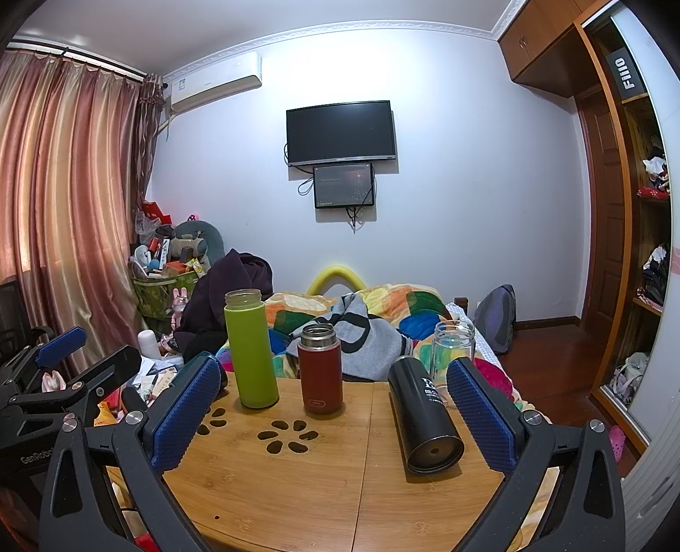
Does the wooden table at [294, 488] or the tall green cup at [250, 350] sit farther from the camera?
the tall green cup
Pixel [521, 228]: more than 90 inches from the lens or not? Return a boolean.
false
Can you tell if the shorter red cup at [319, 368] is closer to the camera than the black cup at [424, 416]? Return a boolean.
false
